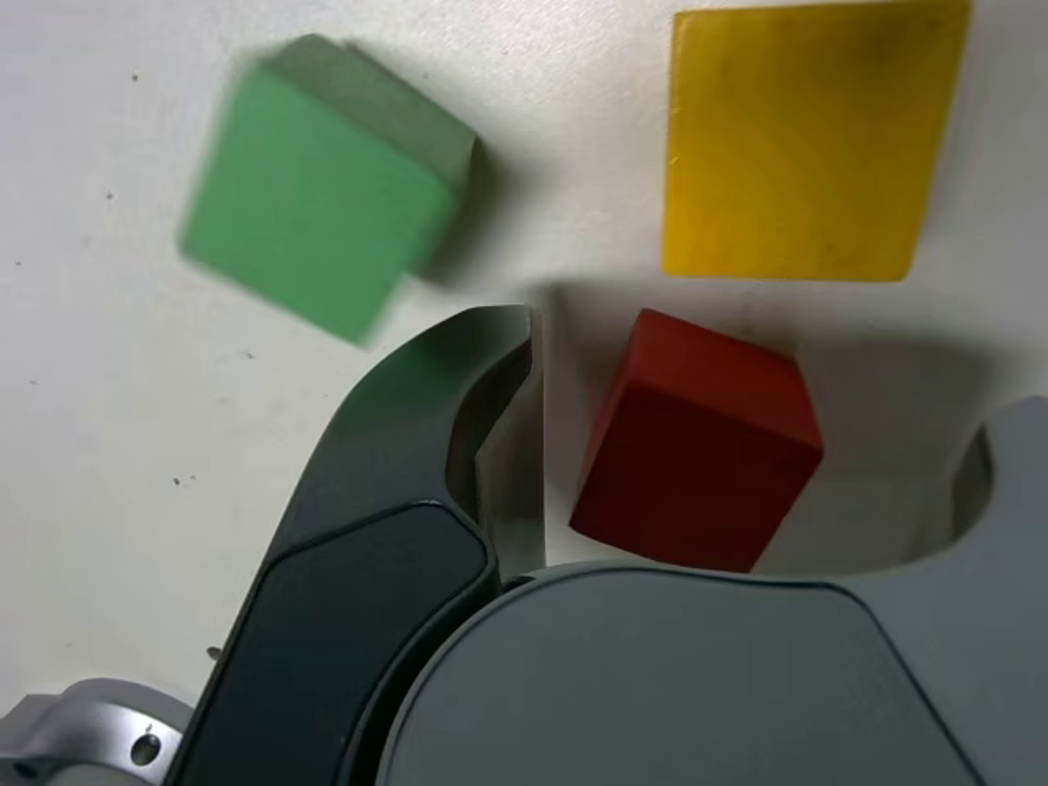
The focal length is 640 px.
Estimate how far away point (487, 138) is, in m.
0.143
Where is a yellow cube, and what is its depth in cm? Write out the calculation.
Pixel: (809, 110)
Opposite edges: (671, 132), (939, 141)
Size in the image = sqrt((939 - 671)**2 + (141 - 132)**2) = 268 px
Physical size ~ 4.4 cm
Depth = focal length * physical size / size in the image = 640 * 4.4 / 268 = 10.5 cm
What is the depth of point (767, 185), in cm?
11.3
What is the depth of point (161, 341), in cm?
19.1
